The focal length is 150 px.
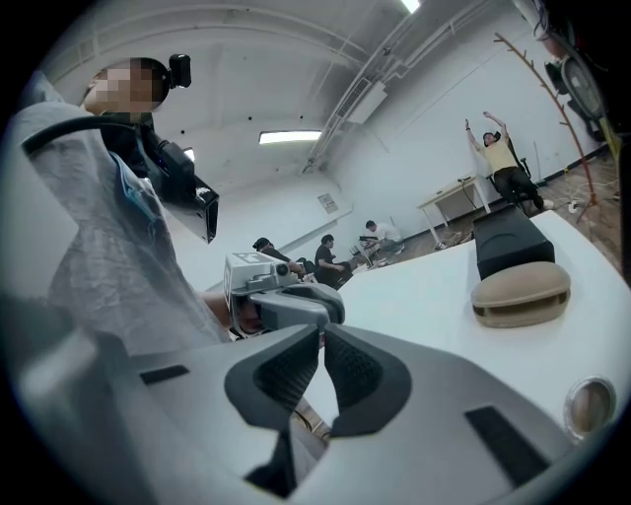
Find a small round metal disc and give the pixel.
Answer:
(590, 404)

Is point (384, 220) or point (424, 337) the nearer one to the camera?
point (424, 337)

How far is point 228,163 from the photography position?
2.20 meters

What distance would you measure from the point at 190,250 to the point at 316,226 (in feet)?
8.58

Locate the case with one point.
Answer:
(520, 292)

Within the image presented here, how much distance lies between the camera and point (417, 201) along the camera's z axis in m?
2.64

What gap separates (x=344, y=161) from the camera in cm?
337.4

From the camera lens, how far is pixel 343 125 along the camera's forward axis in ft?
9.03

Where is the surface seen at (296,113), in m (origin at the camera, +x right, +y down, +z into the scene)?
(-0.415, -2.364, 2.070)

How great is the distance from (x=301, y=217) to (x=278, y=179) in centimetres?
108.7

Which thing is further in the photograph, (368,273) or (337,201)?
(337,201)

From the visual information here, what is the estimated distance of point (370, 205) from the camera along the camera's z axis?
3.50m

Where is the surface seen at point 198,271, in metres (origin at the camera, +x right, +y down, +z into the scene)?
(-2.153, 0.408, 2.208)

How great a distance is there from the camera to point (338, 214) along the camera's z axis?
3723 mm

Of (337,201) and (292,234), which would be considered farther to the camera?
(337,201)

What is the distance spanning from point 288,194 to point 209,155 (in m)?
1.79

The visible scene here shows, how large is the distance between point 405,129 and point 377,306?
3211 millimetres

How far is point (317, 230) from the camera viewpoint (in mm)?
3384

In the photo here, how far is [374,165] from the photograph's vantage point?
9.577 feet
